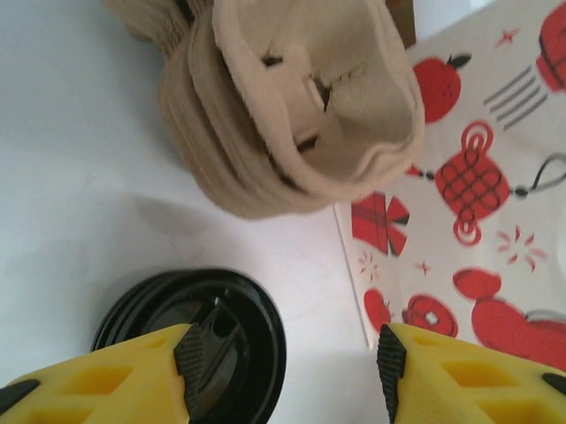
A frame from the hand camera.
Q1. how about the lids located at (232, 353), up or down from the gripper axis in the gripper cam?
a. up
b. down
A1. b

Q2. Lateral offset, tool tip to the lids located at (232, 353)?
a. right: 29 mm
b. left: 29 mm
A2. b

